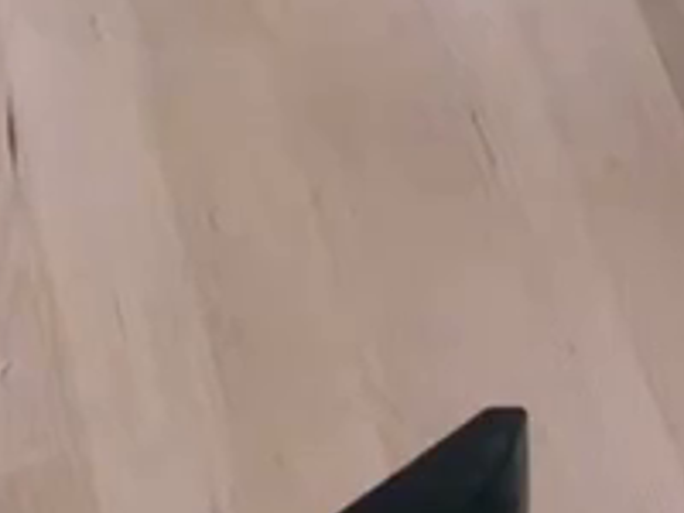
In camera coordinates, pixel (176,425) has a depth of 39.9 centimeters.
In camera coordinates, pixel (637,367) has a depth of 37.2 centimeters.
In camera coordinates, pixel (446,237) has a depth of 40.3 centimeters.
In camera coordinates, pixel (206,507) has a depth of 38.8 centimeters.
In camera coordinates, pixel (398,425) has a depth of 38.3 centimeters.
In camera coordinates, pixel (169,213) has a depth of 42.7 centimeters.
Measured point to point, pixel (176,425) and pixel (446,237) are 11.1 centimeters apart.
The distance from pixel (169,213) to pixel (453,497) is 35.1 centimeters.
